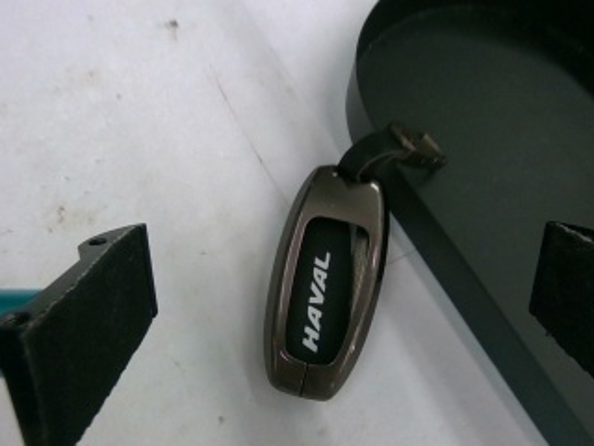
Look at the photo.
Query: Along the viewing direction, how far away is the key fob at pixel [327, 279], in cm? Round it.
Result: 15 cm
Query: Measure the straight-line distance from the key fob at pixel [327, 279] to the surface at [318, 194]. [cm] Round it.
Result: 3 cm
Query: Is the surface at [45, 34] set back farther from the camera than the surface at [318, 194]? (yes/no)
Result: yes
Query: Which would the camera see as farther away: the surface at [0, 413] or the surface at [589, 199]?
Result: the surface at [589, 199]
Query: From where this photo was taken, how far away is the surface at [266, 339], in cm? Round it.
Result: 15 cm
Query: distance camera the surface at [424, 288]
[cm] Round it.
Result: 17 cm
Query: If I'm looking through this camera, how far away is the surface at [110, 183], in cm? Round it.
Result: 18 cm
Query: Between the surface at [0, 413] and the surface at [589, 199], how far is it, in cm? Round it.
Result: 26 cm
